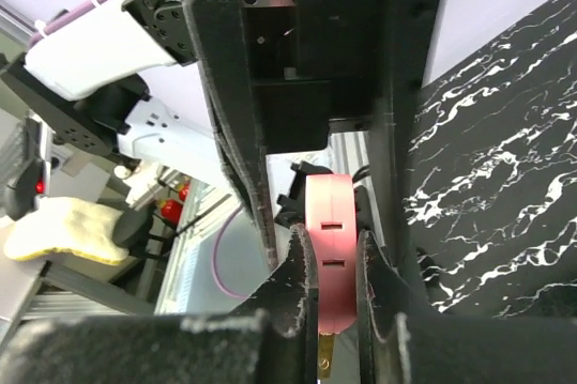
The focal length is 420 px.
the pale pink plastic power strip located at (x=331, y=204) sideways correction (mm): left 3
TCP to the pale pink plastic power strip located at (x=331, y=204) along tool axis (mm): 6
